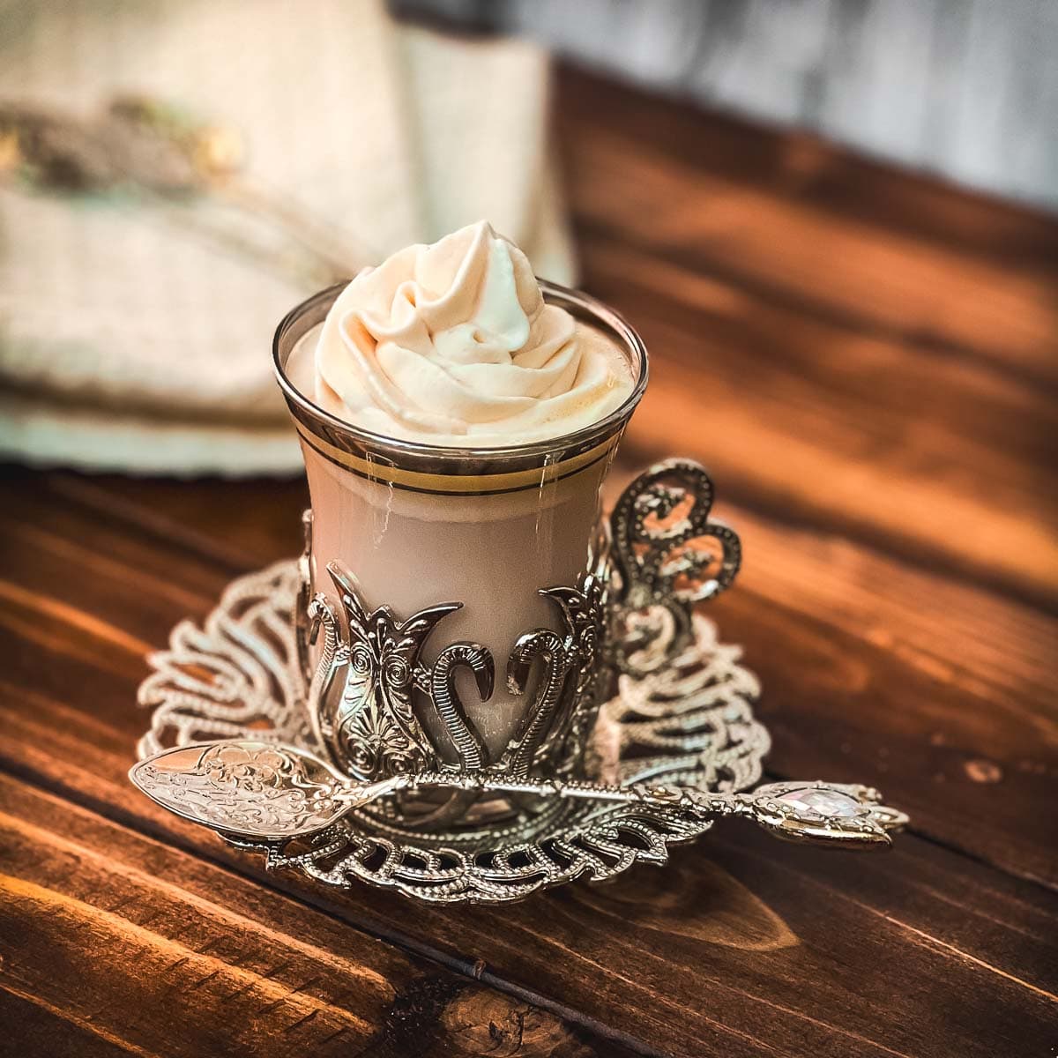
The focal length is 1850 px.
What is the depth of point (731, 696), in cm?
35.3
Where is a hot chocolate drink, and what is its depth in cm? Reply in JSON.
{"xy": [457, 443], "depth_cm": 28.4}
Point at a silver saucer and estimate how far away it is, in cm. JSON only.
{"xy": [485, 848], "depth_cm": 31.4}
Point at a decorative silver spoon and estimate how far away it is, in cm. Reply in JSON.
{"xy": [324, 798], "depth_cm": 31.0}
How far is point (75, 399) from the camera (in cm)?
42.2
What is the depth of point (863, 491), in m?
0.45
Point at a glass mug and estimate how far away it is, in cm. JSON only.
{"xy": [455, 582], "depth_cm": 29.9}
